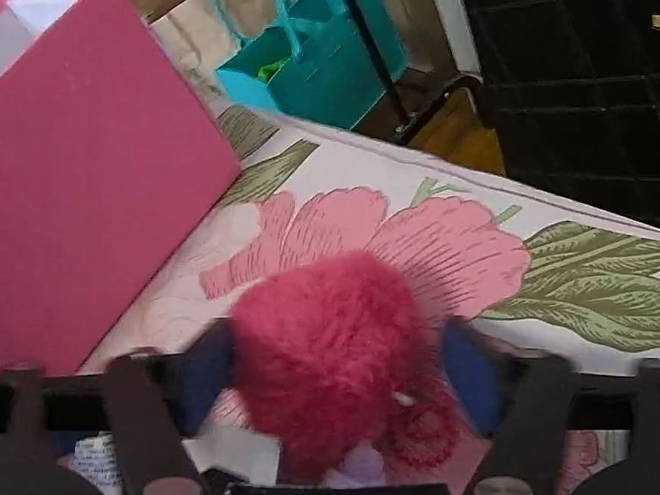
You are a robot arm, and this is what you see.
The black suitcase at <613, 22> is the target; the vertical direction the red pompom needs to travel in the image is up.
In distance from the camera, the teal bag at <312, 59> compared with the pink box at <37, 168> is farther.
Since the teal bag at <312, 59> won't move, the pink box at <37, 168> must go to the right in the image to meet it.
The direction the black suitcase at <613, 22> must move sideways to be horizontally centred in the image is left.
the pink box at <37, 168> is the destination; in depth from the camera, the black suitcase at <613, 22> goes closer
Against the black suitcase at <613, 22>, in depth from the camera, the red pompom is closer.
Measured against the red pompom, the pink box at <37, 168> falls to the left in the image.
